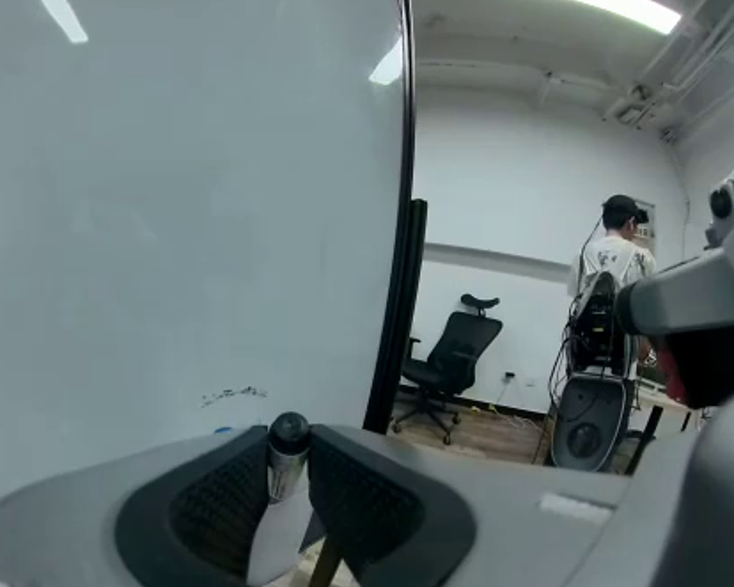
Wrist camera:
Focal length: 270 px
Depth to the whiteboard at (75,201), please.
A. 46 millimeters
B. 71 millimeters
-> B
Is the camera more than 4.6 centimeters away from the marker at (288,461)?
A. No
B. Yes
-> B
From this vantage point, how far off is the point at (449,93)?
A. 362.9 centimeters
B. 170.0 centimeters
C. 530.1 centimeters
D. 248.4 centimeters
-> D
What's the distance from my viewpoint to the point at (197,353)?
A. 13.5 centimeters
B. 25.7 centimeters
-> A
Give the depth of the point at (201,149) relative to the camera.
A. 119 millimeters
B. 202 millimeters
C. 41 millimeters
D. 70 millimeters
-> A
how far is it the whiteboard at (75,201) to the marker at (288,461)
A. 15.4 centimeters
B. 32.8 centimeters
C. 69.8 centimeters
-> A
